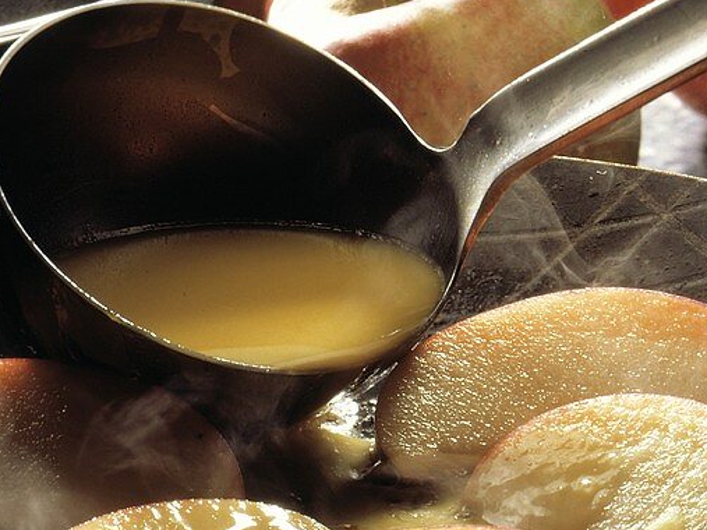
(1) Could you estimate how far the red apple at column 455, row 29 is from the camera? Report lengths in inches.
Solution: 20.5
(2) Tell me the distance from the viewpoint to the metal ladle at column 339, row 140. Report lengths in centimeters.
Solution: 41.9
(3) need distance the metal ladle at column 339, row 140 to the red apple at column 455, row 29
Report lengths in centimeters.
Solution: 10.9
